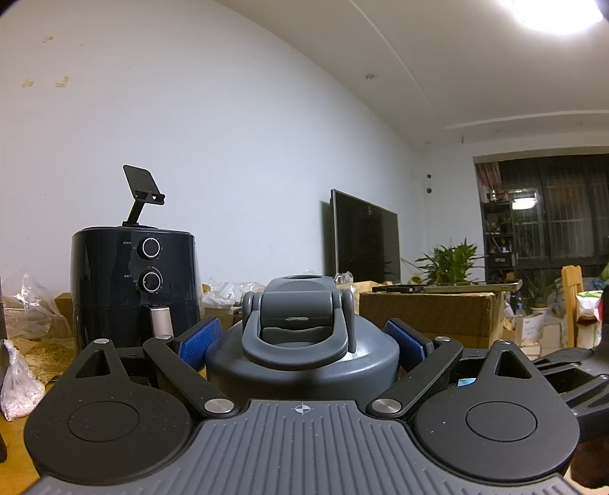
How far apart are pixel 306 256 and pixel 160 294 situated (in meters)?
1.096

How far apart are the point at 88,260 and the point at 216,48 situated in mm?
1225

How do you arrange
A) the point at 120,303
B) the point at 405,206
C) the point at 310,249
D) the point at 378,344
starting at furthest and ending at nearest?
the point at 405,206
the point at 310,249
the point at 120,303
the point at 378,344

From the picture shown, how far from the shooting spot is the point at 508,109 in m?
1.919

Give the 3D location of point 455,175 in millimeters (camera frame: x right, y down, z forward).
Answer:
(1769, -943, 2834)

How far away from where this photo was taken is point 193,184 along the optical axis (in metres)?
1.013

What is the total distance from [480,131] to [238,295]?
10.138ft

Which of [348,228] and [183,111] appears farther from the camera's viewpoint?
[348,228]

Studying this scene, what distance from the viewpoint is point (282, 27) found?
1.296 m

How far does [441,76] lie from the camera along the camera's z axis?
1698 mm

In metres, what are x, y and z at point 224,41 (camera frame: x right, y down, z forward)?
(-0.394, -1.090, 1.086)

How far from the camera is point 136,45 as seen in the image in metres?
0.753

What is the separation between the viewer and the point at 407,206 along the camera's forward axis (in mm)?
2663

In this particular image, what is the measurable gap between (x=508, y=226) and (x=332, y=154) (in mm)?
2355

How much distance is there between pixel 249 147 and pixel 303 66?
0.857 meters

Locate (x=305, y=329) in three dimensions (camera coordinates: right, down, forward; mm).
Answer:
(1, 26, 100)

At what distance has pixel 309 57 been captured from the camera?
5.267 feet

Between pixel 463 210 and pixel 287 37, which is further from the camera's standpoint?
pixel 463 210

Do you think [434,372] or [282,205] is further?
[282,205]

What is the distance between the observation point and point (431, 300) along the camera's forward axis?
39.7 centimetres

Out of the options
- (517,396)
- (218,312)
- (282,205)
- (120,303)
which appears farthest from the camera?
(282,205)

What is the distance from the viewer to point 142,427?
4.9cm

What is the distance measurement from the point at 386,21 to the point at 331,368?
1.931 meters
